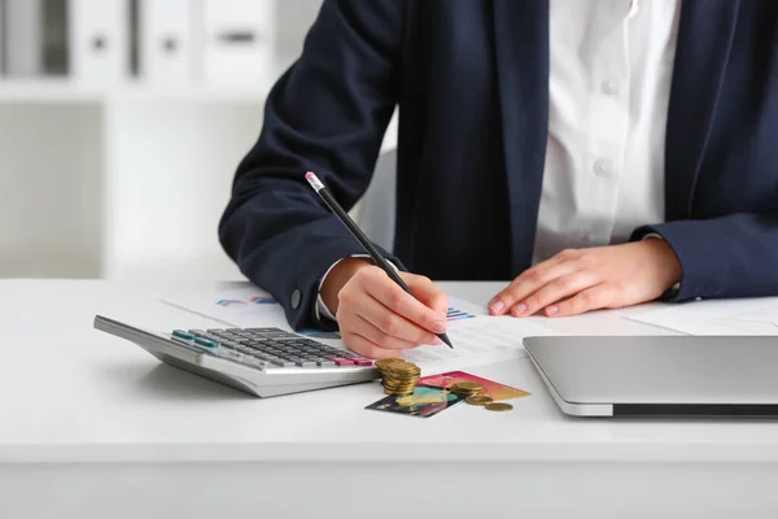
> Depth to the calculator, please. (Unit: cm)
roughly 111.5 centimeters
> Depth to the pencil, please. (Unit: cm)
roughly 124.4 centimeters
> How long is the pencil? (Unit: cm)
roughly 17.2 centimeters
